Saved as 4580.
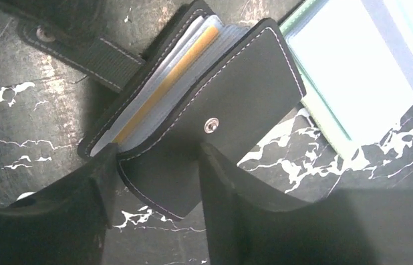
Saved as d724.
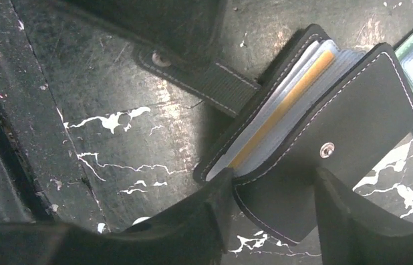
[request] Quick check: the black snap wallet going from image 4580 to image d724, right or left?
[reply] right
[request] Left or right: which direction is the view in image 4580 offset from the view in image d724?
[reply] right
